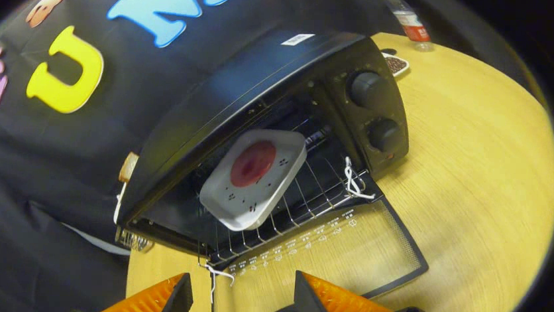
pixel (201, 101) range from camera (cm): 23.7
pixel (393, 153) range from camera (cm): 21.8
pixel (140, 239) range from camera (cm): 44.0
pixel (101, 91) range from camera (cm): 43.3
